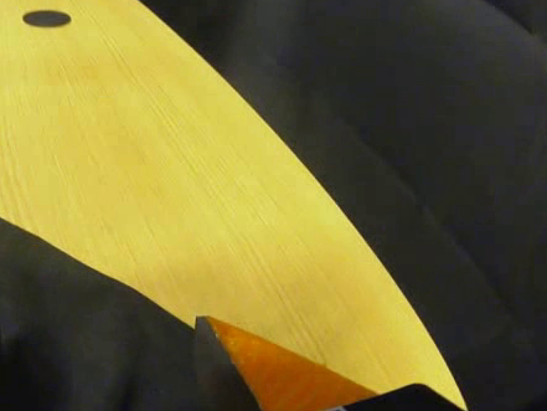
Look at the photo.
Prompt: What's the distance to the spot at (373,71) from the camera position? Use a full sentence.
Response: The camera is separated from the spot at (373,71) by 0.603 m.

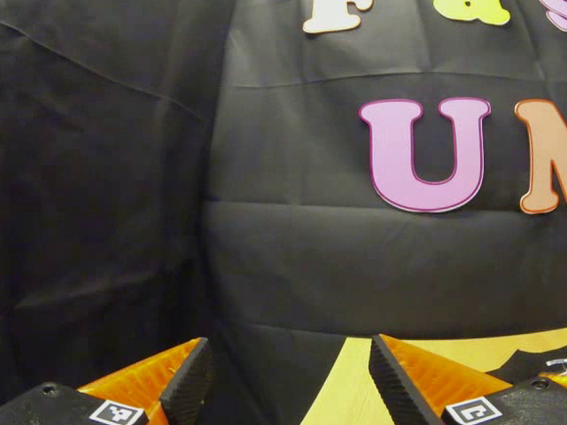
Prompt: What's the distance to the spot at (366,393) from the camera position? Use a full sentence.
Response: The camera is separated from the spot at (366,393) by 0.416 m.

